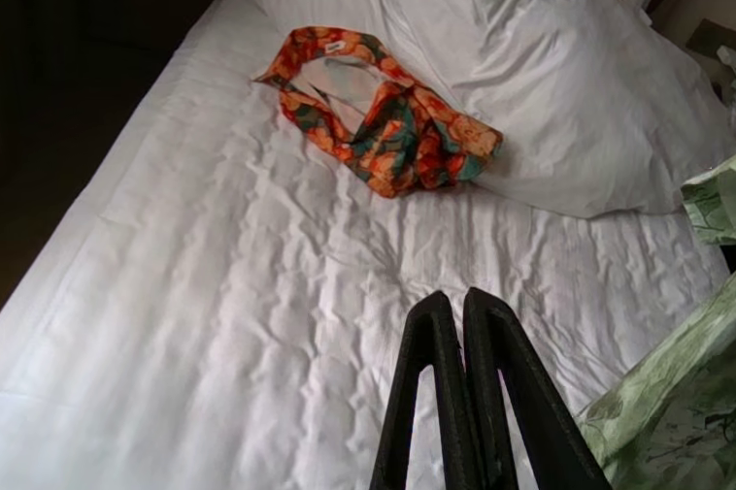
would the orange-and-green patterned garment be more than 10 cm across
Yes
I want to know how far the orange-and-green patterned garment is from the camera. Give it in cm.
~104.8 cm
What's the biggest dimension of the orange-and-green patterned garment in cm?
~43.0 cm
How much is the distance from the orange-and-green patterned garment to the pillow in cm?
~31.2 cm
